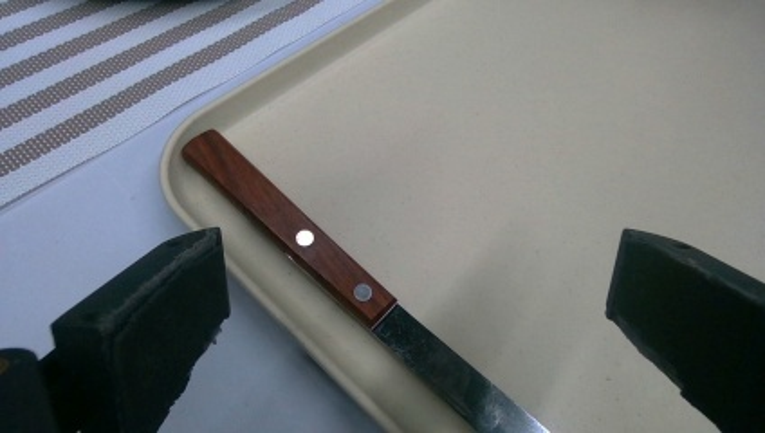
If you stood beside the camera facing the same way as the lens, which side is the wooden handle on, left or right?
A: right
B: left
B: left
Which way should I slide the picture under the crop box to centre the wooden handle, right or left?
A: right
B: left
A: right
